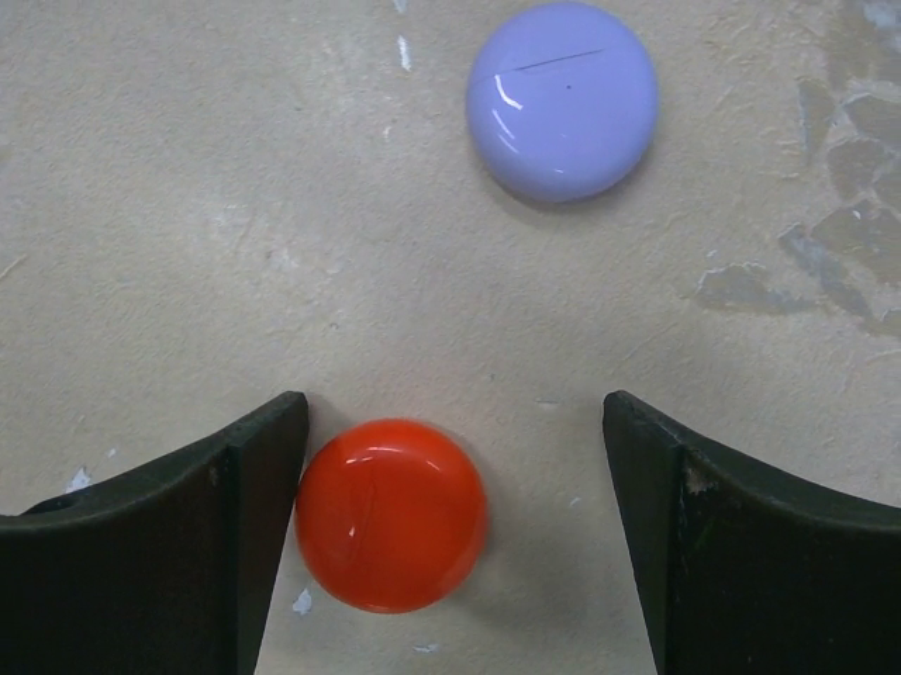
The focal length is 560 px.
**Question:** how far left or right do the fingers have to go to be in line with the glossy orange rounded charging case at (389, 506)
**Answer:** 0.016 metres left

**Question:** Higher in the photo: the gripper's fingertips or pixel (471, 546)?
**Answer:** The gripper's fingertips

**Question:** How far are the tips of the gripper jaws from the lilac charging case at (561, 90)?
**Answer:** About 0.084 metres

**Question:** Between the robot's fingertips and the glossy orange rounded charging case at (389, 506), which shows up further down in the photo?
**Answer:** The glossy orange rounded charging case at (389, 506)

